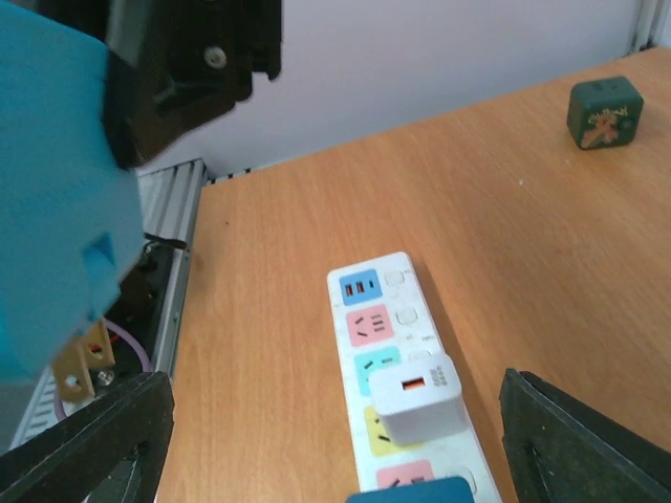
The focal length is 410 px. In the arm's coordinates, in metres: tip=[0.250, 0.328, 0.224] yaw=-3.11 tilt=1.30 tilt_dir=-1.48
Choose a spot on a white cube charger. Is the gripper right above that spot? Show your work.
White cube charger: pixel (415, 393)
Going straight down, the gripper lands: below the image
Error right in the image ≈ 0.018 m
Error up in the image ≈ 0.068 m
Image right, in the arm's axes = (cos(yaw), sin(yaw)) = (cos(-3.11), sin(-3.11)) = (-1.000, -0.032)
Image up, in the arm's axes = (-sin(yaw), cos(yaw)) = (0.032, -1.000)
Move = error right · image right + error up · image up = 0.018 · (-1.000, -0.032) + 0.068 · (0.032, -1.000) = (-0.016, -0.069) m
Target = tip + move = (0.250, 0.328) + (-0.016, -0.069) = (0.234, 0.259) m
Distance to move = √((-0.016)² + (-0.069)²) = 0.071 m
Lined up (within 0.02 m)? 0.071 ≥ 0.02, so no
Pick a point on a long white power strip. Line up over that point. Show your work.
Long white power strip: pixel (383, 324)
Going straight down, the gripper lands: below the image
Error right in the image ≈ 0.001 m
Error up in the image ≈ 0.156 m
Image right, in the arm's axes = (cos(yaw), sin(yaw)) = (cos(-3.11), sin(-3.11)) = (-1.000, -0.032)
Image up, in the arm's axes = (-sin(yaw), cos(yaw)) = (0.032, -1.000)
Move = error right · image right + error up · image up = 0.001 · (-1.000, -0.032) + 0.156 · (0.032, -1.000) = (0.004, -0.156) m
Target = tip + move = (0.250, 0.328) + (0.004, -0.156) = (0.254, 0.172) m
Distance to move = √(0.004² + (-0.156)²) = 0.156 m
Already lined up (within 0.02 m)? 0.156 ≥ 0.02, so no
